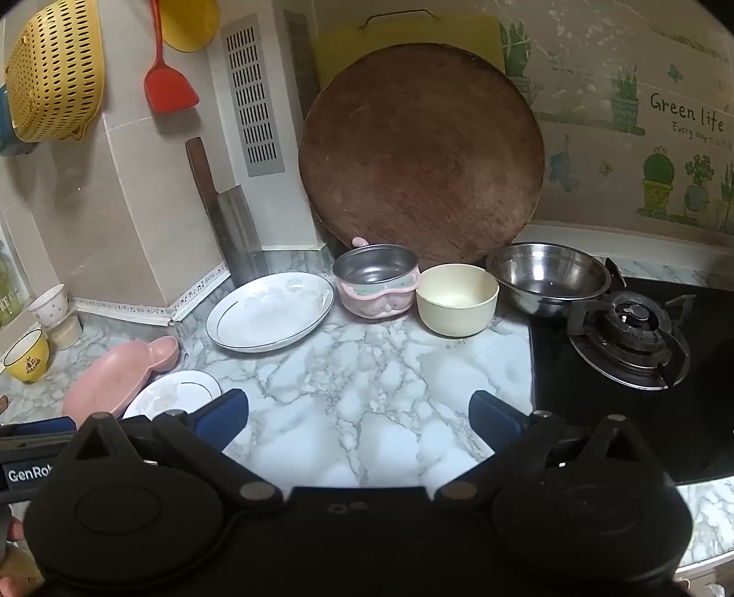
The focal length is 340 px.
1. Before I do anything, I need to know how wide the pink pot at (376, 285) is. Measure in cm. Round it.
11 centimetres
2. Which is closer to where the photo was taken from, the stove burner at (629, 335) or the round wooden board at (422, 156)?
the stove burner
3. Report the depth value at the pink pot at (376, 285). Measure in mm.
444 millimetres
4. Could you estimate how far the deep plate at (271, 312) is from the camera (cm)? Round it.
56 centimetres
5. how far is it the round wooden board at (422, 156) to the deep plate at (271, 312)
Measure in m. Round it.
0.35 metres
